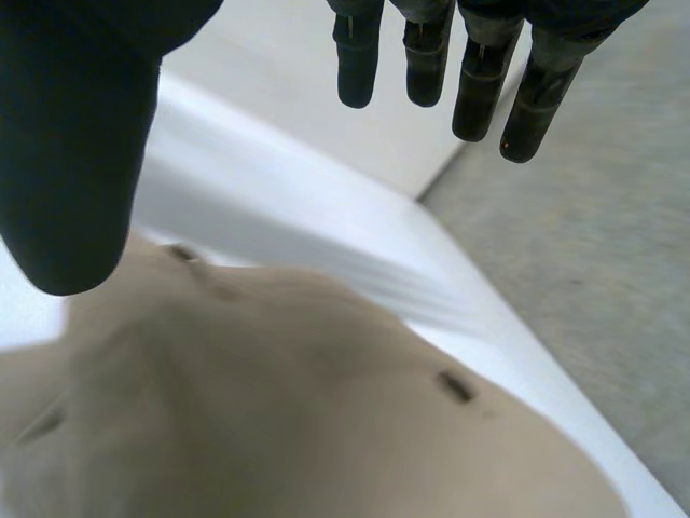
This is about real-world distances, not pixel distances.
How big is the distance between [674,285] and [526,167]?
11.75 inches

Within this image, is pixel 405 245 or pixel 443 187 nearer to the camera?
pixel 405 245

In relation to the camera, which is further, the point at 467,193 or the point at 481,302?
the point at 467,193

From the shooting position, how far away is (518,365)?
560 mm

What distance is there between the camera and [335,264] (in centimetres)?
50.9

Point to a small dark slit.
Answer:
(455, 385)

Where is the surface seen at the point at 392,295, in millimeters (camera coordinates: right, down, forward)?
(65, 50, 535)

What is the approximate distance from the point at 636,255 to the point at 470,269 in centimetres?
24.6

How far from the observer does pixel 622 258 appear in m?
0.587

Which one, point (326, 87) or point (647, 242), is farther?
point (326, 87)

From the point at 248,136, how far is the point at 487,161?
45.0 centimetres

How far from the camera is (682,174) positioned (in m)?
0.558

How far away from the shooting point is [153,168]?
0.462 m

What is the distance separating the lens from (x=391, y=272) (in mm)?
578

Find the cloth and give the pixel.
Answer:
[323,410]

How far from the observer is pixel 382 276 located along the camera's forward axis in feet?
1.823

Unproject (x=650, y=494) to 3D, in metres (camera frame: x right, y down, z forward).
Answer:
(0.344, 0.266, 0.469)

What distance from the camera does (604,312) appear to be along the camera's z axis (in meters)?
0.587

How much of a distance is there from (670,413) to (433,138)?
1.856 ft
